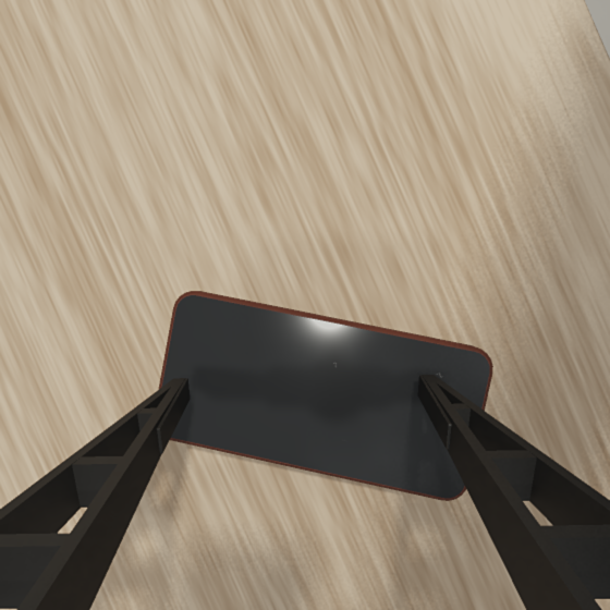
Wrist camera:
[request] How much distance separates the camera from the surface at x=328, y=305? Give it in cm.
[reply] 20
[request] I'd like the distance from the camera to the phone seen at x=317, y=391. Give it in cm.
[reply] 19
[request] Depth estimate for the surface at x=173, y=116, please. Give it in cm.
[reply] 20
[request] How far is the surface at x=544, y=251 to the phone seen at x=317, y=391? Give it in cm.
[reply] 12
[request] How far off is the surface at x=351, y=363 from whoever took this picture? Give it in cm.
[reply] 19
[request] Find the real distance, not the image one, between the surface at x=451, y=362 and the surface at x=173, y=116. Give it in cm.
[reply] 17
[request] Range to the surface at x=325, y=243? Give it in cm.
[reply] 20
